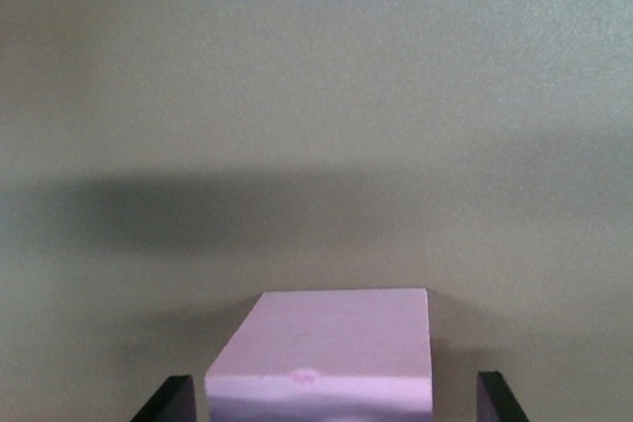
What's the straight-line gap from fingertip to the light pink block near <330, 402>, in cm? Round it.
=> 5cm.
